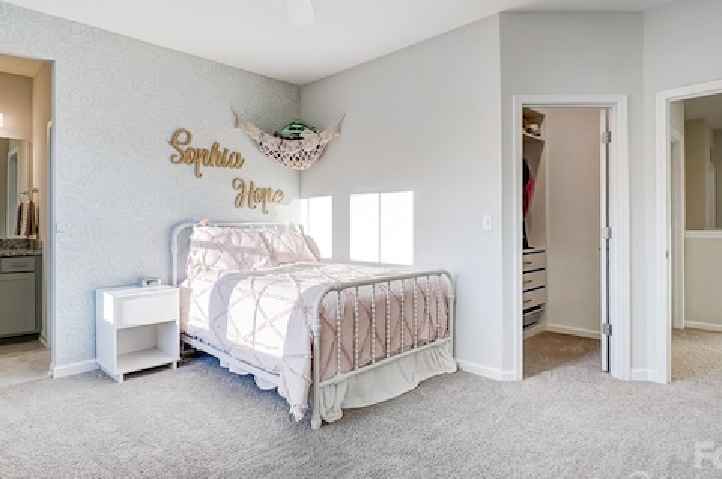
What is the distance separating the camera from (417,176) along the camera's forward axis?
400cm

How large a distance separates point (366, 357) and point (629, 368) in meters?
2.01

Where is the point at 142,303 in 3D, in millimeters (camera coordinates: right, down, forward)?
(-1682, 483, 3573)

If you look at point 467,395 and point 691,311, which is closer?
point 467,395

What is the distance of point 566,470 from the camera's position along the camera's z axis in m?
2.22

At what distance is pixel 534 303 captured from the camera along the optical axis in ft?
15.8

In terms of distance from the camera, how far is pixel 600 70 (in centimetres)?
334

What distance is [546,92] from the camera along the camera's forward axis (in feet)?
11.1

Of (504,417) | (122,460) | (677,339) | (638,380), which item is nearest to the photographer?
(122,460)

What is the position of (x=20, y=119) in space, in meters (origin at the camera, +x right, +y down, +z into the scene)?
(-3.51, -1.24, 4.69)

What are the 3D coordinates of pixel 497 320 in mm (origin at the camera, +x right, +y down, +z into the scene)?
(1036, 603, 3488)

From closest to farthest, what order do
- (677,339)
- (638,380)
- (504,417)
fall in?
(504,417) → (638,380) → (677,339)

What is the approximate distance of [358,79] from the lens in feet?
14.7

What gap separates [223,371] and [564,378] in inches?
103

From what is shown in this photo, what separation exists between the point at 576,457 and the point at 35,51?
4452 mm

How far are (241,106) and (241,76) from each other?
0.32m

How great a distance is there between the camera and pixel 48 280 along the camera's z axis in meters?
4.01

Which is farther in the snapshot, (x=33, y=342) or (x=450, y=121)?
(x=33, y=342)

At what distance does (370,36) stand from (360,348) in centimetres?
256

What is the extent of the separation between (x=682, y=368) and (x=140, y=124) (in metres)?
4.93

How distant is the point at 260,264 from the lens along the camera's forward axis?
4.14 m

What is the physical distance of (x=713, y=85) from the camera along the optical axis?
3.00 metres

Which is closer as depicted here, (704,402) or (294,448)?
(294,448)
